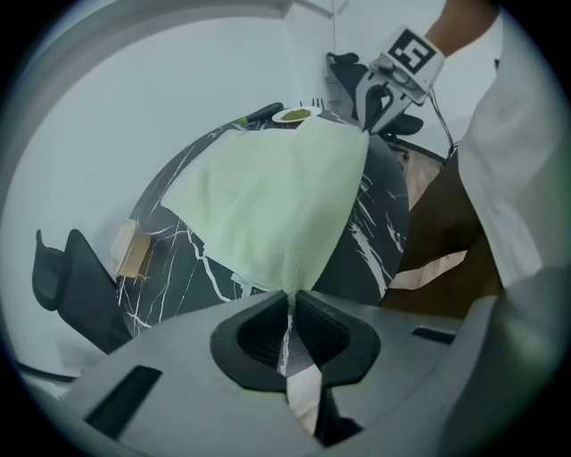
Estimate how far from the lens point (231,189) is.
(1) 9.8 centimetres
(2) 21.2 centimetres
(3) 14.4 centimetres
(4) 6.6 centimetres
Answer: 2
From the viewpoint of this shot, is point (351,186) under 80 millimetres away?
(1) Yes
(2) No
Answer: 2
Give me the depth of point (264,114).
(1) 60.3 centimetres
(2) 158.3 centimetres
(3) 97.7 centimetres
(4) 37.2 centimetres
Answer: 4
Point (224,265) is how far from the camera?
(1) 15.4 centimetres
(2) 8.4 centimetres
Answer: 1
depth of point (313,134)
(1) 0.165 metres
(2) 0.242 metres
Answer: 2
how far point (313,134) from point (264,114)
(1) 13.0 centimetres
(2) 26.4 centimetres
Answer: 2
